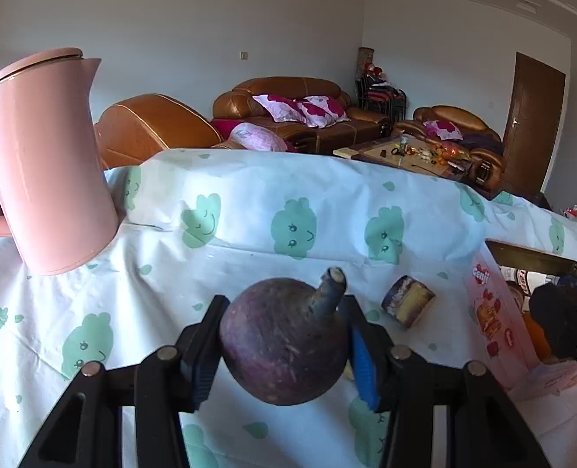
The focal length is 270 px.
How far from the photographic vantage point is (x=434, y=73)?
3.119 meters

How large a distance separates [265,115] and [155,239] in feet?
7.387

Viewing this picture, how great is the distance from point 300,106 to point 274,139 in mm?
1348

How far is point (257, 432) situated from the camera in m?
0.116

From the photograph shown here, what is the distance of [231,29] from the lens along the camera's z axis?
6.628ft

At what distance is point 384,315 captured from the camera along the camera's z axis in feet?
0.631

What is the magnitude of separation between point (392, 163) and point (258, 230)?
1.482 m

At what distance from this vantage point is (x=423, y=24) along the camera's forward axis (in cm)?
279.8

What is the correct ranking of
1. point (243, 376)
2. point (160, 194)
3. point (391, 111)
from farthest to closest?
1. point (391, 111)
2. point (160, 194)
3. point (243, 376)

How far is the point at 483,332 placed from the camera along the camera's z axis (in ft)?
0.556

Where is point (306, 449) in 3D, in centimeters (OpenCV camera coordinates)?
(1.0, 11.6, 11.0)

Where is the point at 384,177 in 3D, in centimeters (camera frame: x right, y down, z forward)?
(10.3, -6.0, 26.9)

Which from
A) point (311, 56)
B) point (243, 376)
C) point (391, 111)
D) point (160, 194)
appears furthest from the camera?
point (391, 111)

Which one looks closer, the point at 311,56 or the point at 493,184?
the point at 493,184

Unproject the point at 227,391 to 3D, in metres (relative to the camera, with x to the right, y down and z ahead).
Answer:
(-0.036, 0.094, 0.136)

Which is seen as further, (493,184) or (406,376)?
(493,184)

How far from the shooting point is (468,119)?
9.404 ft

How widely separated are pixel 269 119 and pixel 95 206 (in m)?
2.142

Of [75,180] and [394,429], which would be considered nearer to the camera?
[394,429]

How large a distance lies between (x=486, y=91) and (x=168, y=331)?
4.543m

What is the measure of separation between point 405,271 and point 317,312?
18.0 centimetres

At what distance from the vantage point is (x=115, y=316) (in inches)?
6.53

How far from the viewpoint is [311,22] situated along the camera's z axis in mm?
2668
